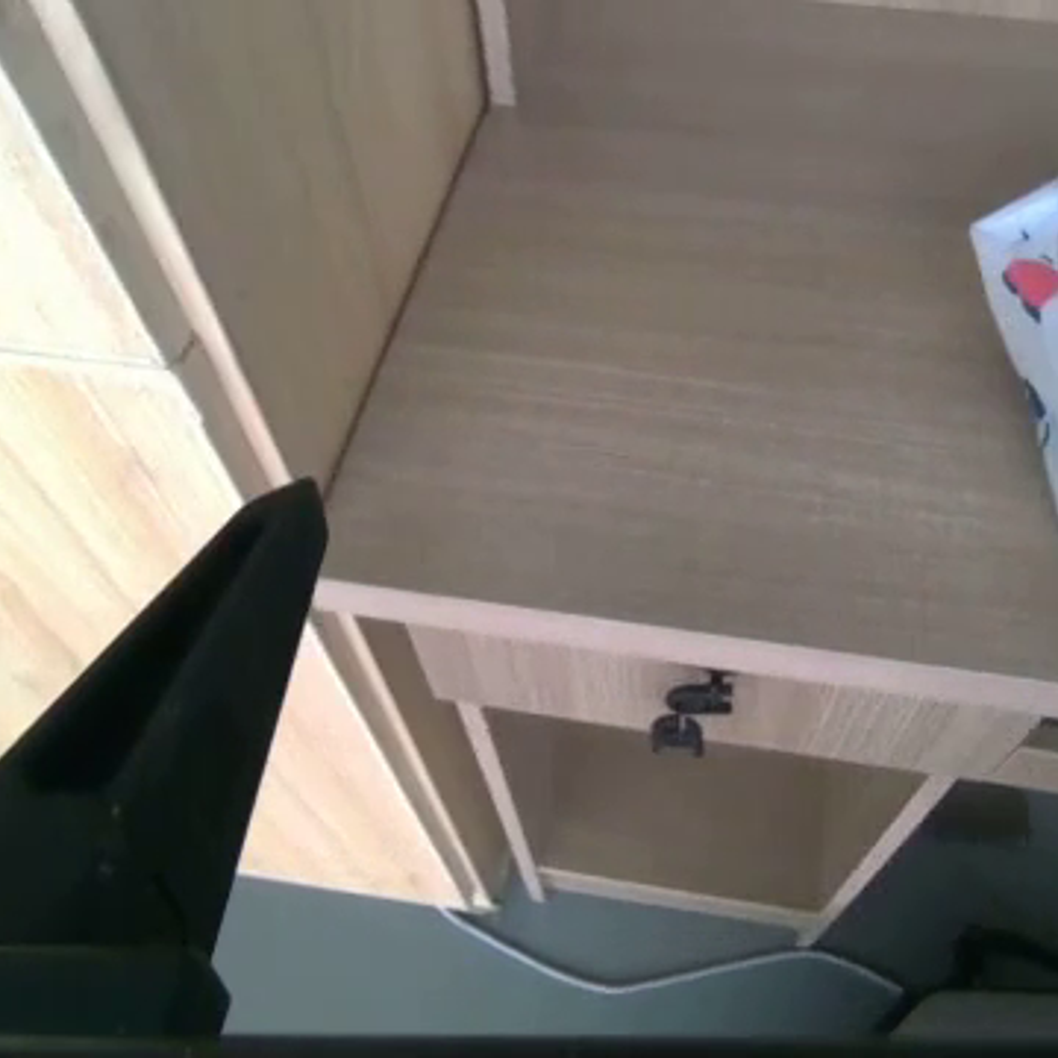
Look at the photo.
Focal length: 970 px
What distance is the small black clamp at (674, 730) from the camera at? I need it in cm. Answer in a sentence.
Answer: From where the picture was taken, the small black clamp at (674, 730) is about 44.2 cm away.
